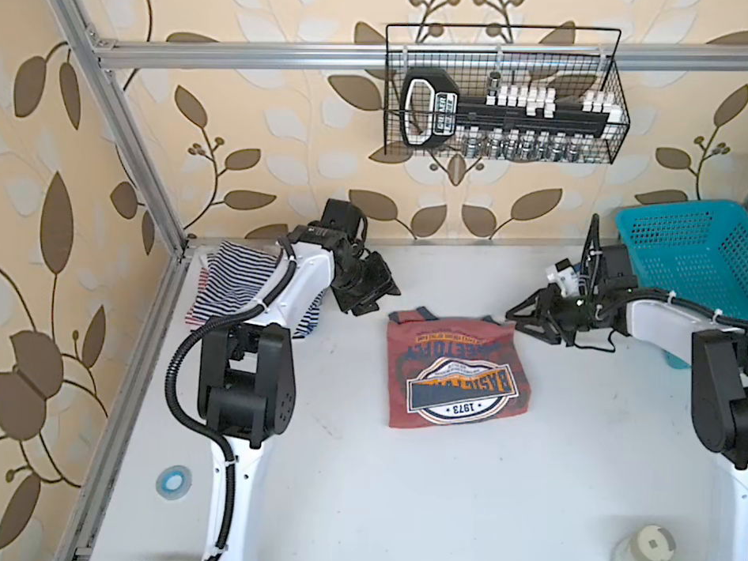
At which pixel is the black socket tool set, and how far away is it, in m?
(511, 122), 0.845 m
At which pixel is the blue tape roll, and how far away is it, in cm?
(175, 481), 90.3 cm
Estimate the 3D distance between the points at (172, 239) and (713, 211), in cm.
111.8
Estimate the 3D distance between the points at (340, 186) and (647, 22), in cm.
60.6
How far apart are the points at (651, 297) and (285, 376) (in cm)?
46.9
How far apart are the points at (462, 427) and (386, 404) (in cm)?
13.4
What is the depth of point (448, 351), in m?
1.003
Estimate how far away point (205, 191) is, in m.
1.169
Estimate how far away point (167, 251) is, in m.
1.255
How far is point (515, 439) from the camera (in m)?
0.951
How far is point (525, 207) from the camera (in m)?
1.191
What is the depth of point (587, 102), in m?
0.836
